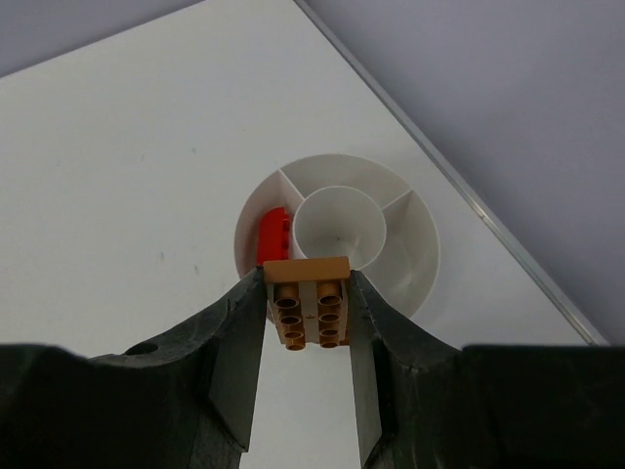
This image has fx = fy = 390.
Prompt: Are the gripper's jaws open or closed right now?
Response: Closed around an object

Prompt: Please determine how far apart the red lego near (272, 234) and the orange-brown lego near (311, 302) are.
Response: That's roughly 136 millimetres.

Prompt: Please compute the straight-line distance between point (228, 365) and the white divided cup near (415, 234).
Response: 246 millimetres or so.

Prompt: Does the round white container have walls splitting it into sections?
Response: Yes, it does.

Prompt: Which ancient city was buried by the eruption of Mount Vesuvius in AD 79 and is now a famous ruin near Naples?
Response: Pompeii

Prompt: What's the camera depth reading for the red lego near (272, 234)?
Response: Roughly 277 millimetres.

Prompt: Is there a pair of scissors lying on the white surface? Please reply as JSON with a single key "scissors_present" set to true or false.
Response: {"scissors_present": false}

